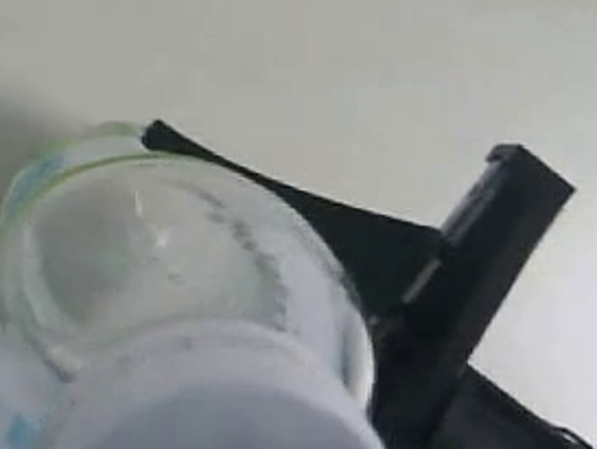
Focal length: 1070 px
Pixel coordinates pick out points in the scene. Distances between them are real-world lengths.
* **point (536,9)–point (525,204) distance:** 7 inches
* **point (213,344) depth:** 4 inches
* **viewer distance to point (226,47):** 13 inches
